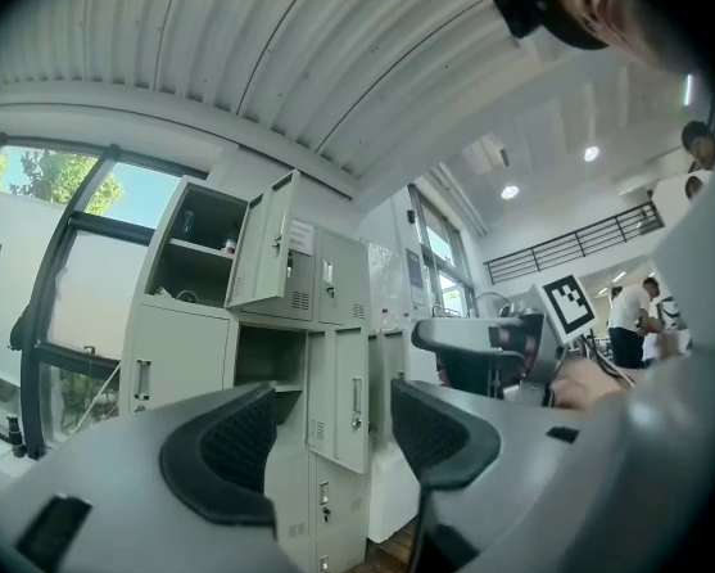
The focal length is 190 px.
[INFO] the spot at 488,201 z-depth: 193.4 in
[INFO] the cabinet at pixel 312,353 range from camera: 25.6 in
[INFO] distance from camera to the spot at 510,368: 7.0 in
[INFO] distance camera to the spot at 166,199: 37.6 in
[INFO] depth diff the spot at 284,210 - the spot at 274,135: -29.2 in
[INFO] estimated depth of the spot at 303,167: 57.1 in
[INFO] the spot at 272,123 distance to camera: 46.7 in
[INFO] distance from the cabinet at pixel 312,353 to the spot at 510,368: 23.4 in
